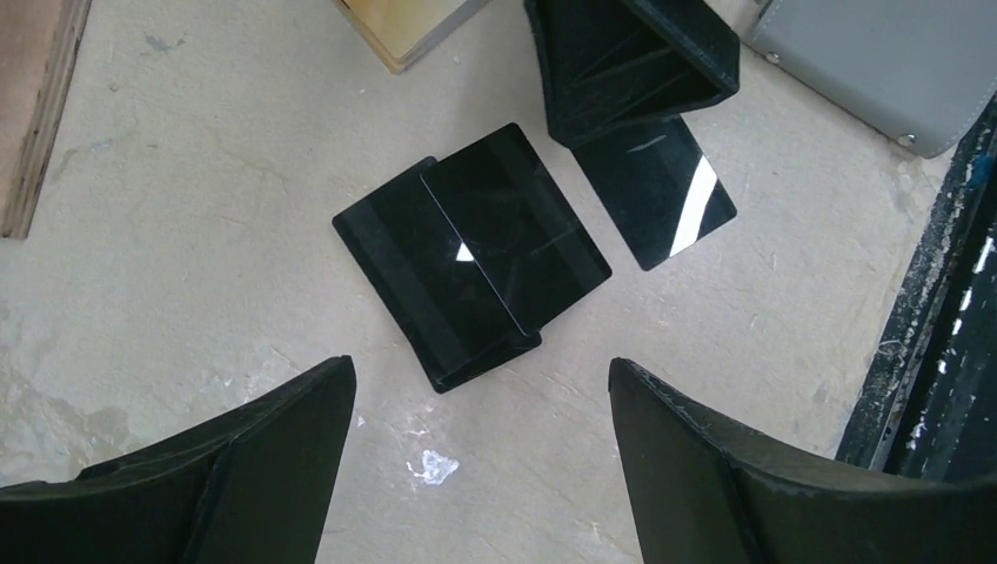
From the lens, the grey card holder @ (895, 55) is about 225 mm away.
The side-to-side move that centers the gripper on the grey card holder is 183 mm right.
